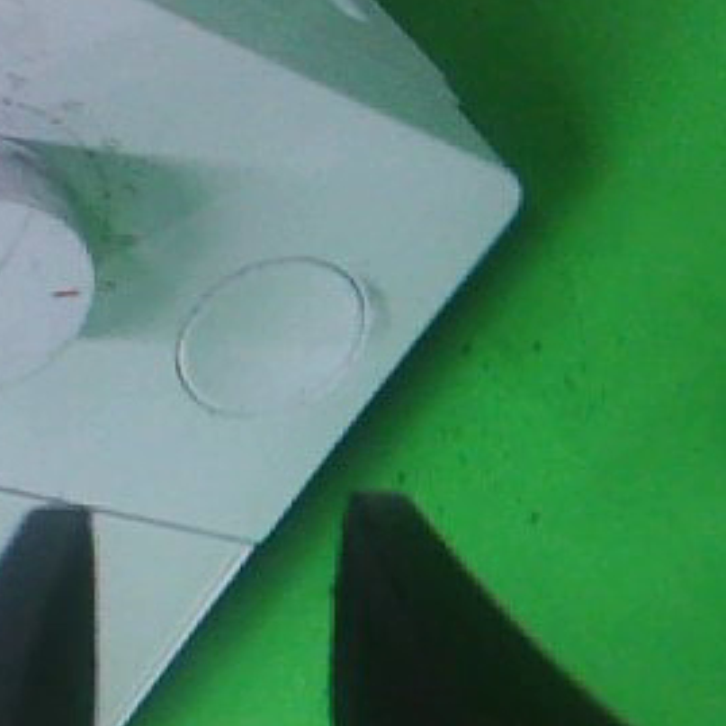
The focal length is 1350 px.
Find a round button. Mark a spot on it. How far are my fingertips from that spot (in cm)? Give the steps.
Where the fingertips would meet: at (201, 597), depth ≈ 12.0 cm
Round button: at (271, 338), depth ≈ 23.3 cm
Forward = object depth - fingertip depth = 23.3 - 12.0 = 11.3 cm
Right of the fingertips ≈ 1.2 cm
Down from the fingertips ≈ -1.5 cm
Distance = √(forward² + right² + down²) = √(11.3² + 1.2² + (-1.5)²) = 11.5 cm
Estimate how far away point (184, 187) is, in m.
0.21
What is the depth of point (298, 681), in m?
0.26
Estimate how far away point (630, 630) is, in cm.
20.5
